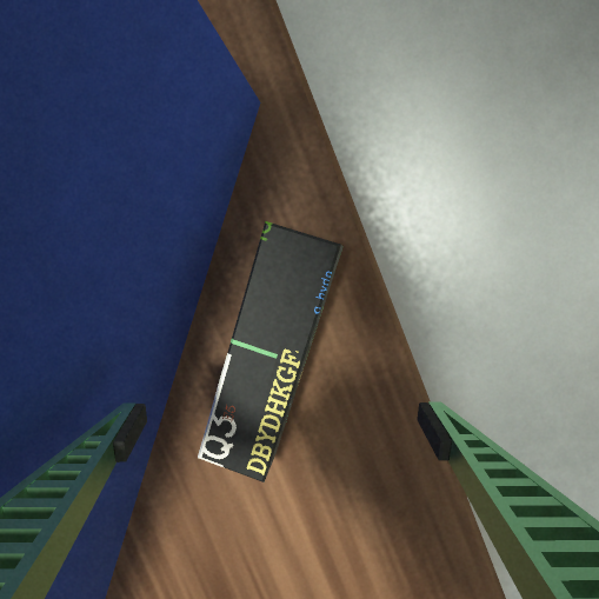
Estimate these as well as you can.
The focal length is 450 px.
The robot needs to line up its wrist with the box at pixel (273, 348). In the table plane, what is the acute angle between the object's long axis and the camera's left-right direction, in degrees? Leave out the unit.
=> 73
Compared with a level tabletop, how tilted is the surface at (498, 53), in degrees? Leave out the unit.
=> 0
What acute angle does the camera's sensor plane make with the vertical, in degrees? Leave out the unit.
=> 81
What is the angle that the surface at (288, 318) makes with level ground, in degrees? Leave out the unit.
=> 0
